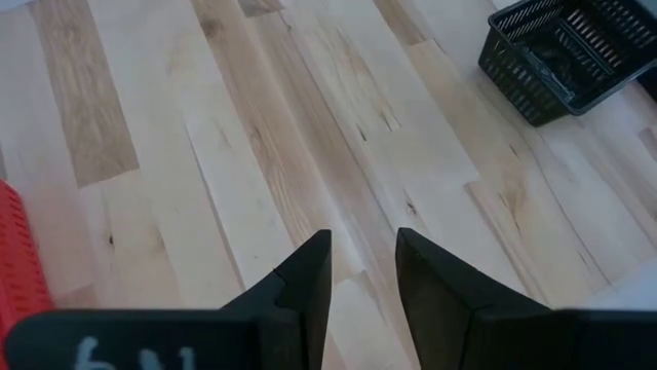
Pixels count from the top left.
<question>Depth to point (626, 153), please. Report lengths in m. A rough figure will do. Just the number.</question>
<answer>0.32</answer>
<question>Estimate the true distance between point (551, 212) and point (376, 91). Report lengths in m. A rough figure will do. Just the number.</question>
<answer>0.19</answer>
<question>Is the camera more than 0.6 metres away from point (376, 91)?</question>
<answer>no</answer>
